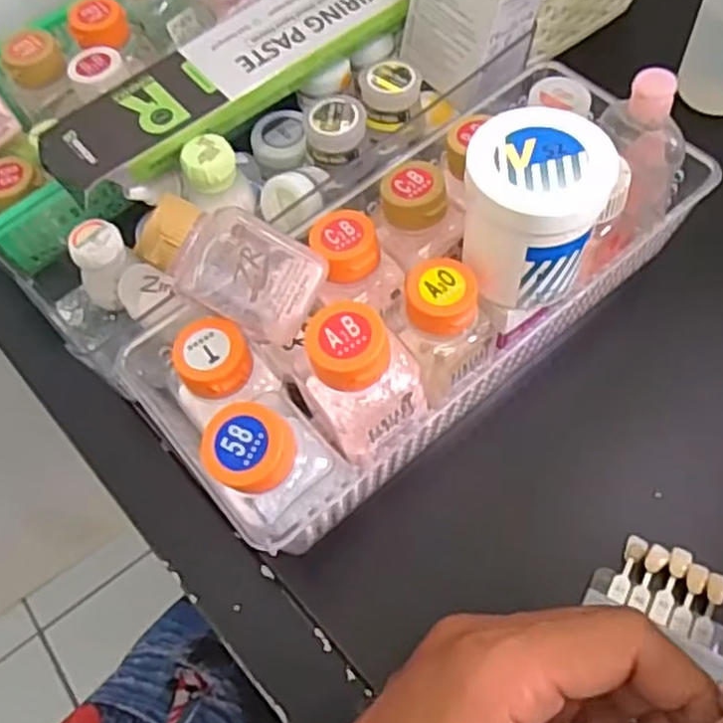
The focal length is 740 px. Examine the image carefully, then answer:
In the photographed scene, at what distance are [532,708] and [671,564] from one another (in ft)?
0.39

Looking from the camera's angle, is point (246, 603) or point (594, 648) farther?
point (246, 603)

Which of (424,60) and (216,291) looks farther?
(424,60)

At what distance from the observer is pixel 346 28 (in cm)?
37.9

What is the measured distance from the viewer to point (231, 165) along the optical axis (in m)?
0.36

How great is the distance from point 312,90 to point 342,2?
46mm

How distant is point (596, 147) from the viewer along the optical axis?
27.8 cm

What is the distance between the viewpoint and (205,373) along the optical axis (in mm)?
296

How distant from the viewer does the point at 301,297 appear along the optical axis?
0.30 meters

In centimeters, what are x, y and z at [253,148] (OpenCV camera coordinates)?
(-6.0, -11.9, 41.1)

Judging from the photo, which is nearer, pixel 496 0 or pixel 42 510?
pixel 496 0

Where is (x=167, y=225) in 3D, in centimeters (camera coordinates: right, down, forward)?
(-7.5, -5.3, 28.6)

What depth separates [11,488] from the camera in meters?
0.88

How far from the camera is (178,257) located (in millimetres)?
289

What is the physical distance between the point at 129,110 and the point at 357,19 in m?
0.13

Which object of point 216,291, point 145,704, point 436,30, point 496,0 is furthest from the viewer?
point 145,704

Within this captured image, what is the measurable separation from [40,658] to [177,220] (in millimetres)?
884

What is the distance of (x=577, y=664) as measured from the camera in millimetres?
225

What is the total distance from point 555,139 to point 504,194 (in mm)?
34

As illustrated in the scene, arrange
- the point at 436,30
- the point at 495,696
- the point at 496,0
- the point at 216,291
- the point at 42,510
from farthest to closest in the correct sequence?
the point at 42,510 → the point at 436,30 → the point at 496,0 → the point at 216,291 → the point at 495,696

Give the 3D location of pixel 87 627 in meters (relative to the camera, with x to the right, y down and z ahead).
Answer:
(-0.362, 0.350, 0.998)

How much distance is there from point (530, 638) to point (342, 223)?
183mm

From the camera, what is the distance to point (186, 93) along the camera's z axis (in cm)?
35.6
